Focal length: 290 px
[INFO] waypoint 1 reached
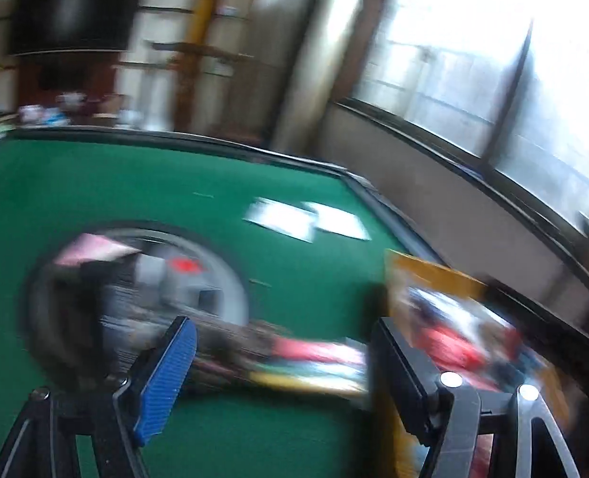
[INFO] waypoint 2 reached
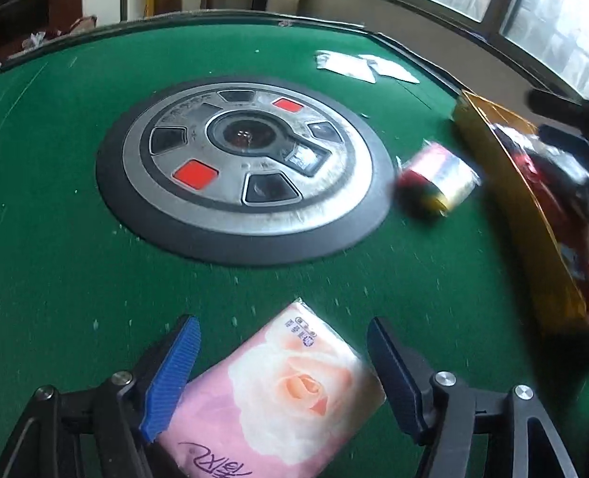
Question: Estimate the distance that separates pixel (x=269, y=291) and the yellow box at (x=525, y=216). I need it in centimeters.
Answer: Looks like 18.8 cm.

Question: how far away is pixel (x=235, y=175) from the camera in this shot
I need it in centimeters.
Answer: Around 16.1 cm.

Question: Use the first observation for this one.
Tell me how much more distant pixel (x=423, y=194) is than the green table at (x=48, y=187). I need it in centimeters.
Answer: About 94.5 cm further away.

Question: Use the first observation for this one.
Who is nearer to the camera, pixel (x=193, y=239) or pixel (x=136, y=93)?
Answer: Pixel (x=193, y=239) is nearer.

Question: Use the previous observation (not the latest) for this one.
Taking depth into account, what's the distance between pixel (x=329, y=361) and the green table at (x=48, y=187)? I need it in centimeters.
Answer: The distance is about 40.4 cm.

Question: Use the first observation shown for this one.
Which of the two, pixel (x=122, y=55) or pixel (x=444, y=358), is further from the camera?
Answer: Pixel (x=122, y=55), I'd say.

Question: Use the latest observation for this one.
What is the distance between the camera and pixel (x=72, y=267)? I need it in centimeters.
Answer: Around 10.8 cm.

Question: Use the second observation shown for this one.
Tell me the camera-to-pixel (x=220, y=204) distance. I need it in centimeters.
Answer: About 14.5 cm.

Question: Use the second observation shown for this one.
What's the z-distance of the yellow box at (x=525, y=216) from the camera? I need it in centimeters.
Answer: That's 16.5 cm.

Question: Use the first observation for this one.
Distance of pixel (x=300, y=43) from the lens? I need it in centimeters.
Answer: Approximately 161.7 cm.

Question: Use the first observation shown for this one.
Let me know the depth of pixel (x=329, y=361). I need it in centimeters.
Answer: Approximately 20.9 cm.

